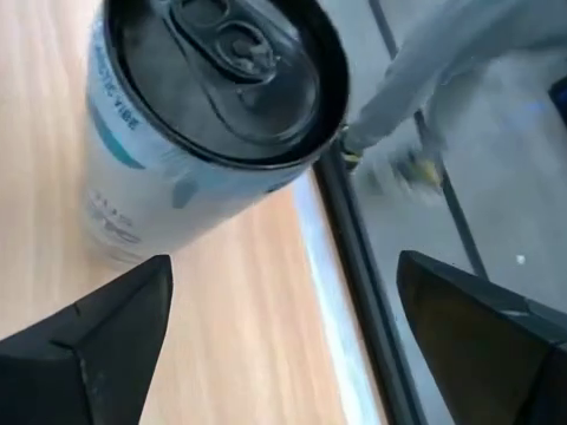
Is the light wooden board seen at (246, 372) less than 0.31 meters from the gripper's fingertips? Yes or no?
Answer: yes
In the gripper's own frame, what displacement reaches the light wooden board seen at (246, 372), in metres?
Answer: left 0.009 meters; down 0.104 meters; forward 0.073 meters
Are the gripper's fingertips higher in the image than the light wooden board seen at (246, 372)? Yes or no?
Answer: yes
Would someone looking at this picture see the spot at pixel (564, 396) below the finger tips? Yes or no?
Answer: yes
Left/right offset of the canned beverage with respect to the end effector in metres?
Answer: left 0.016 meters
